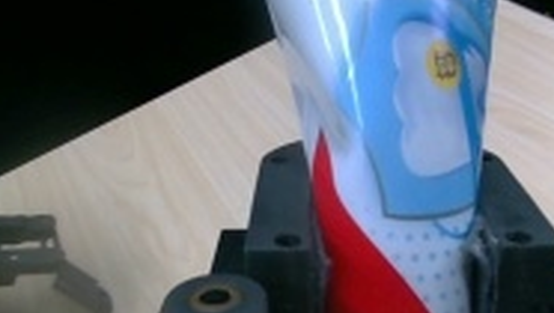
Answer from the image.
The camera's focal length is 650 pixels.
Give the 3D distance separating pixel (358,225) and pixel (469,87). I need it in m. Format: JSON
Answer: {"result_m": 0.022}
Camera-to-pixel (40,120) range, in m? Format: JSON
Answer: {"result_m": 0.888}
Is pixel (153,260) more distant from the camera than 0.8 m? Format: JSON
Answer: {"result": false}
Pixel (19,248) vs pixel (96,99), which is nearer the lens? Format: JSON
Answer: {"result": "pixel (19,248)"}
